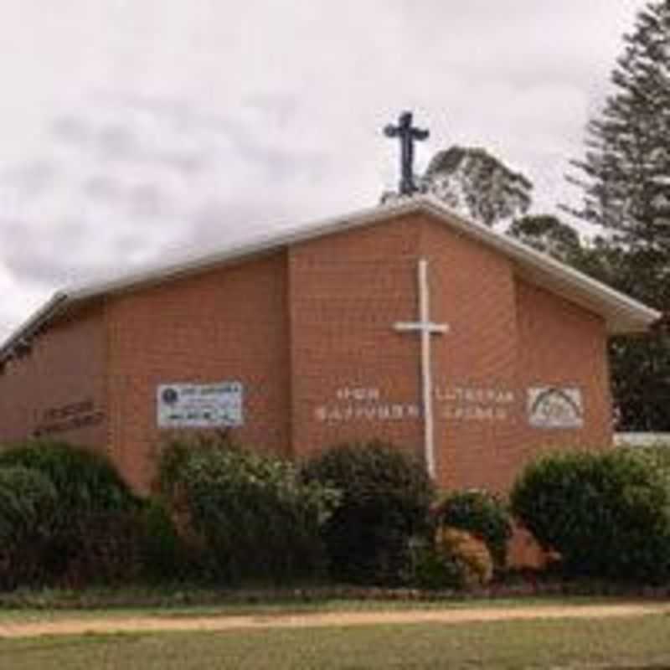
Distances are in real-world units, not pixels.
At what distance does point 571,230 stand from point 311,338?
30.5 meters

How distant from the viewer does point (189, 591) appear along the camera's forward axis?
24.4 metres

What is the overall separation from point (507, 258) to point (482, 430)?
10.0 feet

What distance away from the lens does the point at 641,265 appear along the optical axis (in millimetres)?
57500

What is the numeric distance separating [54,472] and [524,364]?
9.97 metres

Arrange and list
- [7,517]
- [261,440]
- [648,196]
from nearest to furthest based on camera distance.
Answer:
[7,517], [261,440], [648,196]

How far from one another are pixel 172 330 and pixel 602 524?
24.5 ft

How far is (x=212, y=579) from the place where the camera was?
26.1 m

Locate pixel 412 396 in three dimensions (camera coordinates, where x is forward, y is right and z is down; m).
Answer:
(30.61, 1.23, 0.98)

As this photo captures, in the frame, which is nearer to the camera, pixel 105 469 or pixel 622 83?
pixel 105 469

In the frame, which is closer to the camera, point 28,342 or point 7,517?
point 7,517

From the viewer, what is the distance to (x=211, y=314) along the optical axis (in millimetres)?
30359

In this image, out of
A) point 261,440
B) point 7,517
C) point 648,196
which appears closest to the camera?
point 7,517

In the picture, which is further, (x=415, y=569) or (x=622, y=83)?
(x=622, y=83)

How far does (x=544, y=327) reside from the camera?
110ft

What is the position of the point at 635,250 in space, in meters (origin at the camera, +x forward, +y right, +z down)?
(57.66, 8.99, -2.52)

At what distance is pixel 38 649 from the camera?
59.3 ft

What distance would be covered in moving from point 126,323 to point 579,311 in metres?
8.69

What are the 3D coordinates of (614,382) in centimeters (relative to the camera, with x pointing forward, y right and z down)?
(5372, 779, 132)

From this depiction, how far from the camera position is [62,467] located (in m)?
26.3

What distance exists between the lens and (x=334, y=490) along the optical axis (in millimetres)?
26438

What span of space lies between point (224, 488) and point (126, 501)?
1.71 meters

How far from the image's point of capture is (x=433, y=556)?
26.3 m
